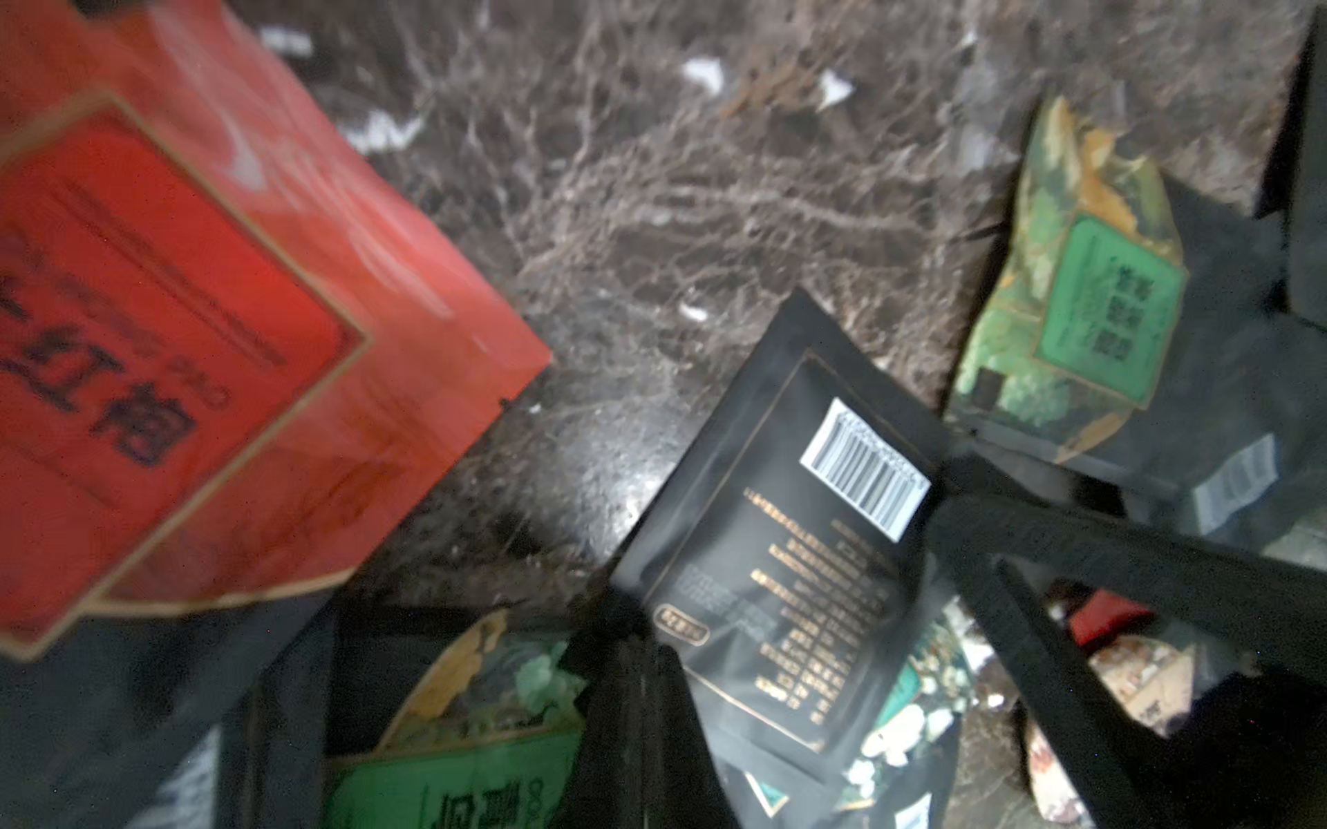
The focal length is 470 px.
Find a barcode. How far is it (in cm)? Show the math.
Pixel: (850, 459)
Edge pixels: (842, 497), (887, 444)
Size in pixels = √((887 − 842)² + (497 − 444)²) = 70 px
Actual size ≈ 1.7 cm
Depth = focal length × actual size / size in pixels = 470 × 1.7 / 70 = 11.4 cm
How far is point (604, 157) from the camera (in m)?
0.082
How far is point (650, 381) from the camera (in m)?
0.092
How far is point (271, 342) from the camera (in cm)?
6.3
